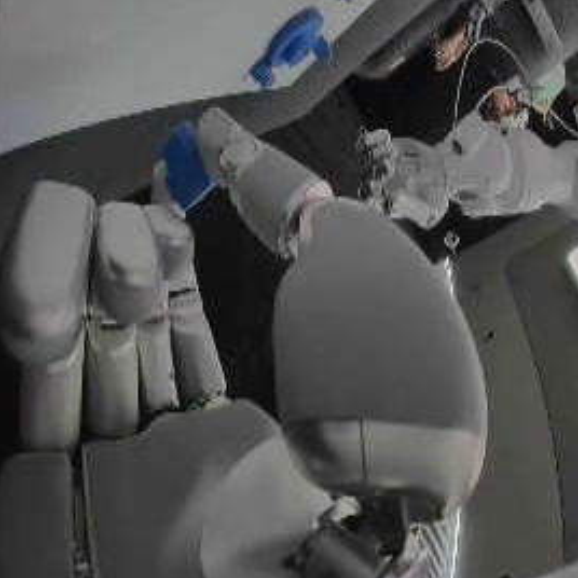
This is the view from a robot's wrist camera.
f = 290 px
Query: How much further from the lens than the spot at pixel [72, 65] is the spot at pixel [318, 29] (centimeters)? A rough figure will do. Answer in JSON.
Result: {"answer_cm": 13}
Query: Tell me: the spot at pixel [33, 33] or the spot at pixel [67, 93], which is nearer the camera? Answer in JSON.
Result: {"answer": "spot at pixel [33, 33]"}
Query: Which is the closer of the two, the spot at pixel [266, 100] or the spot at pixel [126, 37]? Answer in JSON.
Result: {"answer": "spot at pixel [126, 37]"}
